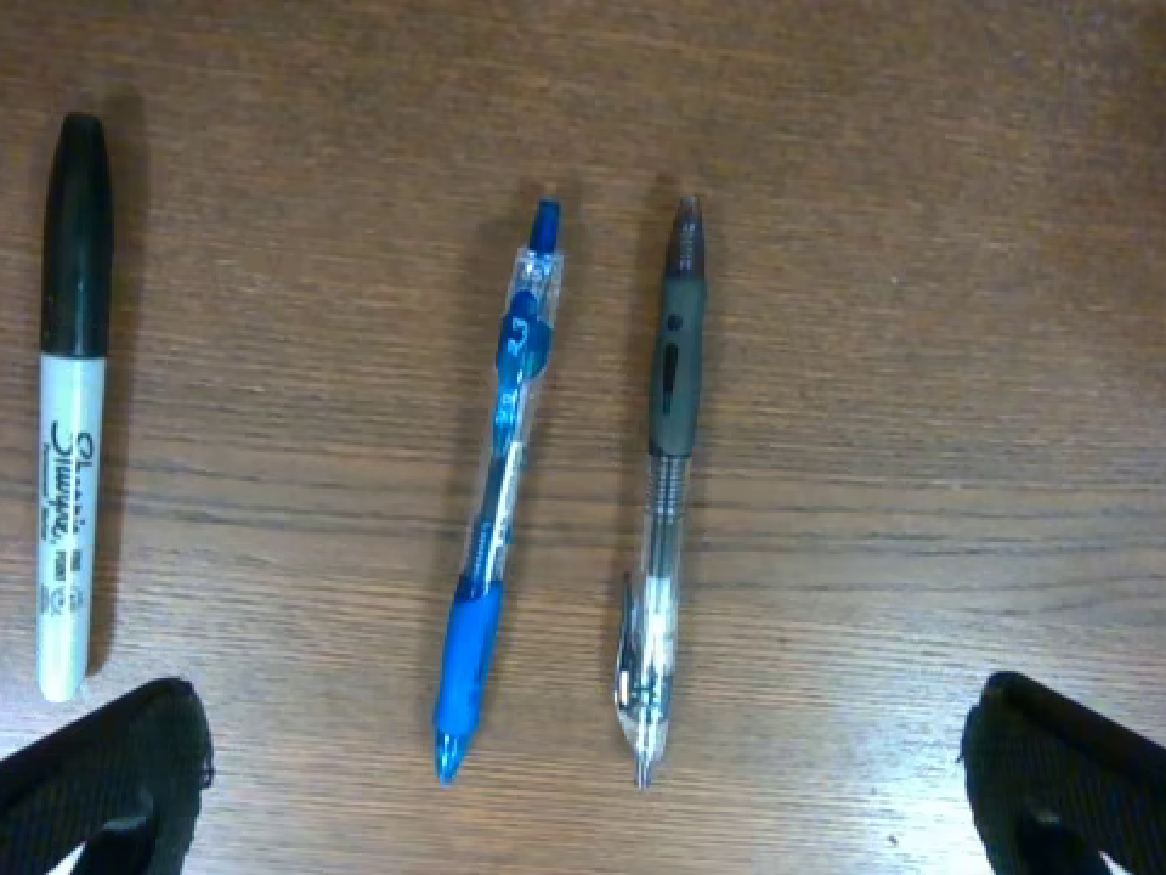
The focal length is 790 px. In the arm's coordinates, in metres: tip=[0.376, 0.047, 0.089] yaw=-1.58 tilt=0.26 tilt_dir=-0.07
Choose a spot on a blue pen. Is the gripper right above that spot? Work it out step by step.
Blue pen: pixel (538, 263)
Going straight down, the gripper lands at: (586, 501)
Error right in the image ≈ -0.011 m
Error up in the image ≈ 0.056 m
Image right, in the arm's axes = (cos(yaw), sin(yaw)) = (cos(-1.58), sin(-1.58)) = (-0.009, -1.000)
Image up, in the arm's axes = (-sin(yaw), cos(yaw)) = (1.000, -0.009)
Move = error right * image right + error up * image up = -0.011 * (-0.009, -1.000) + 0.056 * (1.000, -0.009) = (0.056, 0.010) m
Target = tip + move = (0.376, 0.047) + (0.056, 0.010) = (0.432, 0.057) m
Distance to move = sqrt(0.056^2 + 0.010^2) = 0.057 m
Lined up (within 0.02 m)? 0.057 >= 0.02, so no
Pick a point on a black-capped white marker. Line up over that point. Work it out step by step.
Black-capped white marker: pixel (78, 210)
Going straight down, the gripper lands at: (586, 501)
Error right in the image ≈ -0.108 m
Error up in the image ≈ 0.066 m
Image right, in the arm's axes = (cos(yaw), sin(yaw)) = (cos(-1.58), sin(-1.58)) = (-0.009, -1.000)
Image up, in the arm's axes = (-sin(yaw), cos(yaw)) = (1.000, -0.009)
Move = error right * image right + error up * image up = -0.108 * (-0.009, -1.000) + 0.066 * (1.000, -0.009) = (0.067, 0.107) m
Target = tip + move = (0.376, 0.047) + (0.067, 0.107) = (0.443, 0.154) m
Distance to move = sqrt(0.067^2 + 0.107^2) = 0.126 m
Lined up already (within 0.02 m)? 0.126 >= 0.02, so no
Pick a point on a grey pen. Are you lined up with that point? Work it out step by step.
Grey pen: pixel (652, 606)
Going straight down, the gripper lands at: (586, 501)
Error right in the image ≈ 0.016 m
Error up in the image ≈ -0.025 m
Image right, in the arm's axes = (cos(yaw), sin(yaw)) = (cos(-1.58), sin(-1.58)) = (-0.009, -1.000)
Image up, in the arm's axes = (-sin(yaw), cos(yaw)) = (1.000, -0.009)
Move = error right * image right + error up * image up = 0.016 * (-0.009, -1.000) + (-0.025) * (1.000, -0.009) = (-0.025, -0.016) m
Target = tip + move = (0.376, 0.047) + (-0.025, -0.016) = (0.351, 0.031) m
Distance to move = sqrt((-0.025)^2 + (-0.016)^2) = 0.030 m
Lined up (within 0.02 m)? 0.030 >= 0.02, so no
